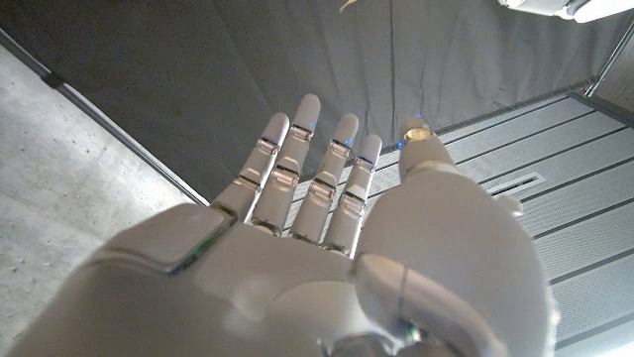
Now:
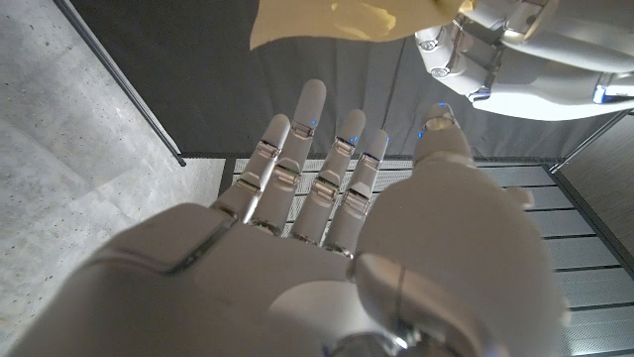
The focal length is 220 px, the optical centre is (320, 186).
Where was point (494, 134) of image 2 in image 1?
[512, 79]
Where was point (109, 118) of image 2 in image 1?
[147, 197]
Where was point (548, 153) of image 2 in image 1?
[578, 76]
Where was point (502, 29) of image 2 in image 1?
out of view
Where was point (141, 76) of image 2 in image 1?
[166, 150]
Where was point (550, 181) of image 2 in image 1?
[586, 109]
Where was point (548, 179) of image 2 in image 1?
[583, 108]
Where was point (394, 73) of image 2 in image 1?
[391, 59]
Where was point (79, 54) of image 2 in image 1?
[113, 151]
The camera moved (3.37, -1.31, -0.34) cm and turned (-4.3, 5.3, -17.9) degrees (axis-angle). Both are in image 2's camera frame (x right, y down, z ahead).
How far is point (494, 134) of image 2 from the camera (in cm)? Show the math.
Match in image 1: (512, 79)
Lens distortion: small, but non-square pixels can throw off triangulation
Estimated depth ≈ 79.8 cm
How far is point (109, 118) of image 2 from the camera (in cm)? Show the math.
Match in image 1: (147, 197)
Lens distortion: small
With the camera's turn undone = (147, 197) rotated by (4.3, -5.3, 17.9) degrees = (118, 119)
Shift in x = 118 − 109 = 9 px, too small to triangulate
Estimated depth ≈ 68.1 cm
